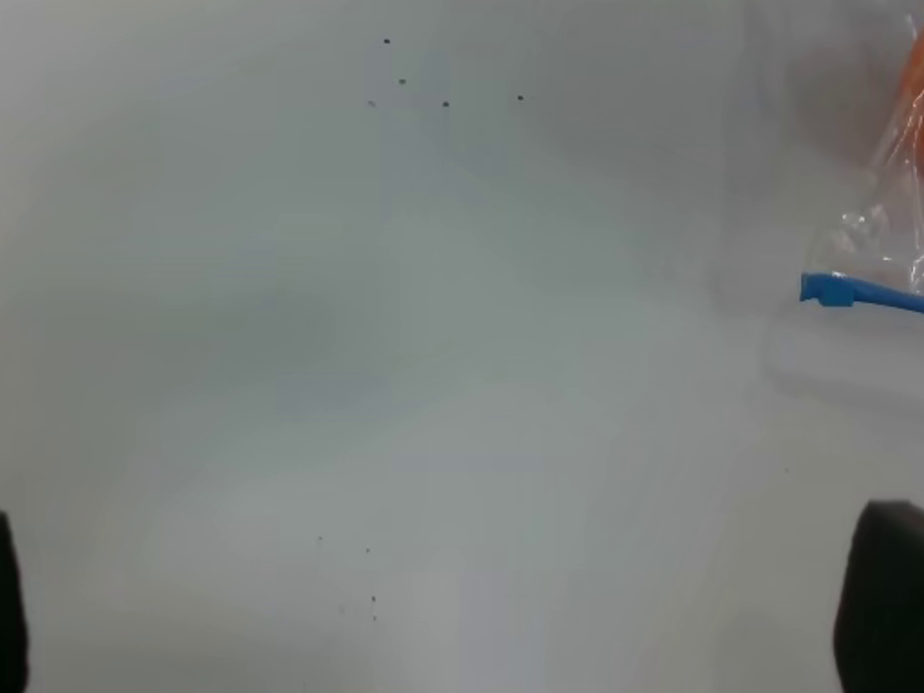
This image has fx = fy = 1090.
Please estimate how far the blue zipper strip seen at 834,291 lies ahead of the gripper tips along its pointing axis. 296 millimeters
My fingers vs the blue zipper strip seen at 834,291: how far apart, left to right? 167 millimeters right
